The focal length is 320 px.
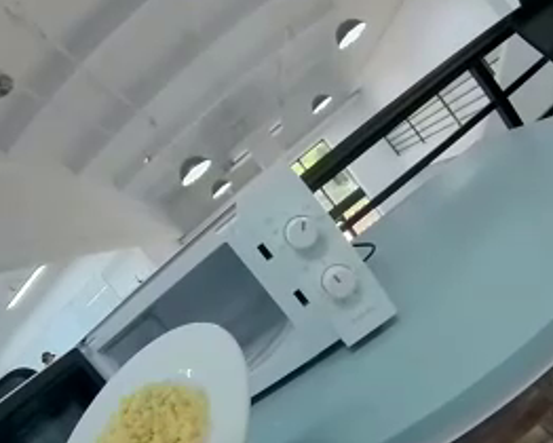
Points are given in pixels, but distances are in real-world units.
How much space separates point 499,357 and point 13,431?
1.689 ft

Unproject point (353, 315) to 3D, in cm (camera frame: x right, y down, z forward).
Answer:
(10.1, 11.6, 39.9)

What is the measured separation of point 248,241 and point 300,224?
82 millimetres

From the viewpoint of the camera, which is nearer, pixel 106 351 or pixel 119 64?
pixel 106 351

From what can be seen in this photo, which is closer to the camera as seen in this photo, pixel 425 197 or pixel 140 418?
pixel 140 418

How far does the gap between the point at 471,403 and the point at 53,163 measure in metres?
4.753

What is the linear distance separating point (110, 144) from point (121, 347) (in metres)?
4.613

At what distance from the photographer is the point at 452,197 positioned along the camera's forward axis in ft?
2.394

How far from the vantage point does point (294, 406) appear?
37.2cm

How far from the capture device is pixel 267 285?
429 millimetres

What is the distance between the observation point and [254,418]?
399 mm

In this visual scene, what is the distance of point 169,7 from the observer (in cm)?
334.2

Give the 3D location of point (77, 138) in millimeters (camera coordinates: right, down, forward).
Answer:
(-2541, -1211, 3720)

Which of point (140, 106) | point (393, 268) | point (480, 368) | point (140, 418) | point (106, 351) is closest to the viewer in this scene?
point (140, 418)

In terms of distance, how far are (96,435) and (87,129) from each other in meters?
4.542

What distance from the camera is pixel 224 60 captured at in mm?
4734

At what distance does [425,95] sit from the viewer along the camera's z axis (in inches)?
46.17

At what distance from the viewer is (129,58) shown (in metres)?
3.486

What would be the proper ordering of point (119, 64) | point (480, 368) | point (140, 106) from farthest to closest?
point (140, 106)
point (119, 64)
point (480, 368)

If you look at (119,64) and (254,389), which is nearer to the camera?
(254,389)

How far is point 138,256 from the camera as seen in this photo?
203.56 inches

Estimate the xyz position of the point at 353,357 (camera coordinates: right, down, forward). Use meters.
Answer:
(0.107, 0.174, 0.398)

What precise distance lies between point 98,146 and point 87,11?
1988 millimetres
